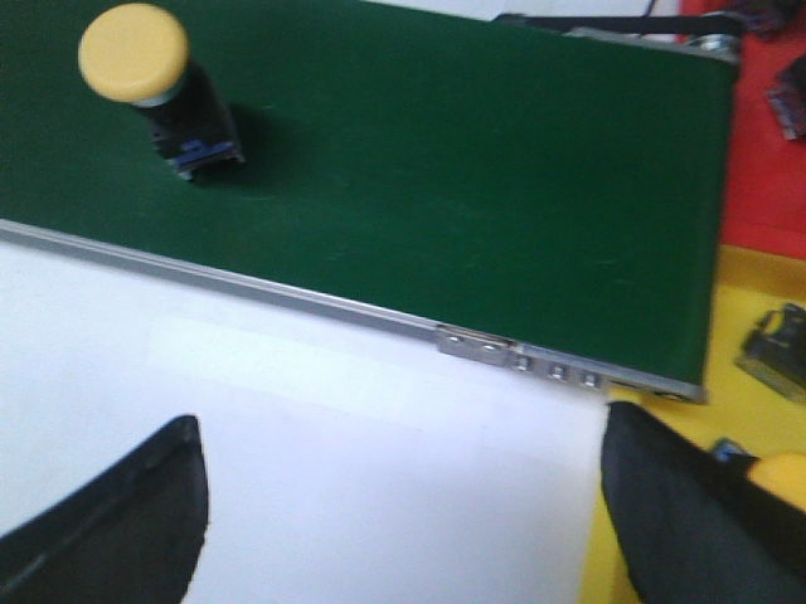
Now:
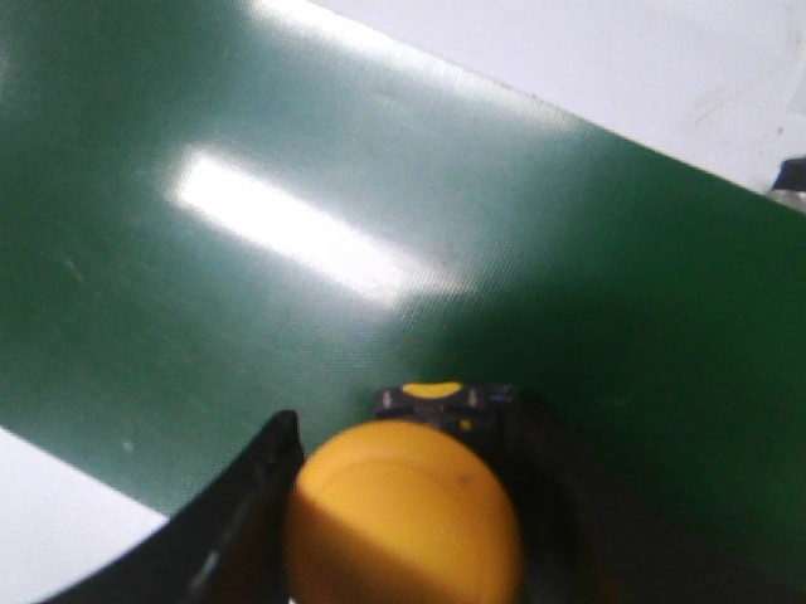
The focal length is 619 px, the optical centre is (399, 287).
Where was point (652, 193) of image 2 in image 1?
[406, 25]
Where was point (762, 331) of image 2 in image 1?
[476, 80]
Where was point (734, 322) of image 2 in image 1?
[461, 79]
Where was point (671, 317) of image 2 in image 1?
[429, 83]
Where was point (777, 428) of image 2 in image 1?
[494, 125]
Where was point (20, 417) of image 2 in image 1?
[59, 219]
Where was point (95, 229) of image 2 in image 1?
[93, 106]
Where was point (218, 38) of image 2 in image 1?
out of view
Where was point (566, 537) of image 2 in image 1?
on the gripper
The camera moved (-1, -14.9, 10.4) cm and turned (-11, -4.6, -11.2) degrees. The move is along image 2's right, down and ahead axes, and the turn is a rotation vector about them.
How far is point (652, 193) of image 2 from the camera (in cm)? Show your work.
Same point in image 1: (406, 25)
Lens distortion: small
Corrected for the turn = (406, 25) rotated by (11, 4.6, 11.2) degrees = (529, -119)
Shift in y = -119 - 193 = -312 px
Pixels from centre = -119 - 287 = -406 px
Depth = (focal length × move down - pixels from centre × move ahead) / shift = (619 × (-14.9) - (-406) × 10.4) / (-312) = (-9223.1 - (-4222.4)) / (-312) = -5000.7 / (-312) = 16.0 cm
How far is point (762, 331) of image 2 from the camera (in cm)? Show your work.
Same point in image 1: (476, 80)
Lens distortion: small
Corrected for the turn = (476, 80) rotated by (11, 4.6, 11.2) degrees = (591, -40)
Shift in y = -40 - 331 = -371 px
Pixels from centre = -40 - 287 = -327 px
Depth = (focal length × move down - pixels from centre × move ahead) / shift = (619 × (-14.9) - (-327) × 10.4) / (-371) = (-9223.1 - (-3400.8)) / (-371) = -5822.3 / (-371) = 15.7 cm
